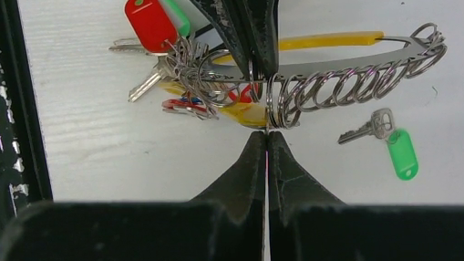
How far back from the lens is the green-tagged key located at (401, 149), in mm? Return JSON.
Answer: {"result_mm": 303}
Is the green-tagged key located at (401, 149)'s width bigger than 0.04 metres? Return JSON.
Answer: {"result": false}
